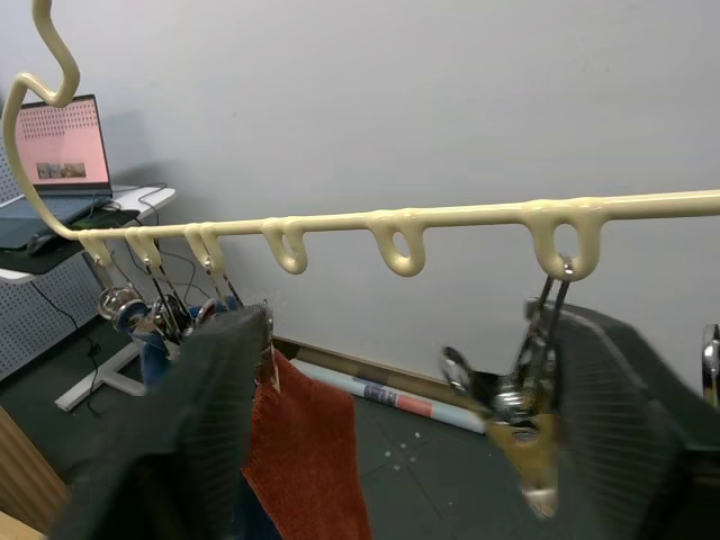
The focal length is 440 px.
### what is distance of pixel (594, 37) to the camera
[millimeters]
It's about 675 mm away.

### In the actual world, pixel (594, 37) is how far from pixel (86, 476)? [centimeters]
I'd say 82.9 cm.

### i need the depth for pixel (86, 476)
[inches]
Roughly 2.5 in.

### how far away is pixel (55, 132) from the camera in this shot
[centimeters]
Roughly 101.9 cm.

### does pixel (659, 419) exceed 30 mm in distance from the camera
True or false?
True.

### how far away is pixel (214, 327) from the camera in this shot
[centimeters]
I'd say 8.8 cm.

